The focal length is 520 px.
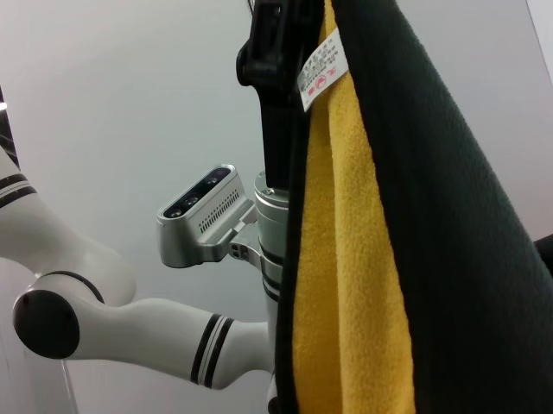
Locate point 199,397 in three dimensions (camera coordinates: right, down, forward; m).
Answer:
(-0.111, 0.252, 0.700)

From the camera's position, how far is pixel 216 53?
72.4cm

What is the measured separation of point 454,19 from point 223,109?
321mm

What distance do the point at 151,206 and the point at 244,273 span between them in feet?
0.527

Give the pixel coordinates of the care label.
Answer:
[321, 68]

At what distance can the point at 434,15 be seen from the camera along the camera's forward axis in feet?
2.220

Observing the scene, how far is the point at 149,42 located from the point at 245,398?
1.650 ft

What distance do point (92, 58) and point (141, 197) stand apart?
0.210 meters

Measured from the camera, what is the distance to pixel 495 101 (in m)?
0.658

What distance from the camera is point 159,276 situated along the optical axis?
28.31 inches

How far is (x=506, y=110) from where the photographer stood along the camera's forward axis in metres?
0.656

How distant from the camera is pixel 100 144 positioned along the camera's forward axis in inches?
29.10

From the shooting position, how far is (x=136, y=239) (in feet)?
2.381

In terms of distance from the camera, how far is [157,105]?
732mm

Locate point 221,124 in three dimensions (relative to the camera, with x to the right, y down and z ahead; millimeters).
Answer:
(-84, -116, 721)
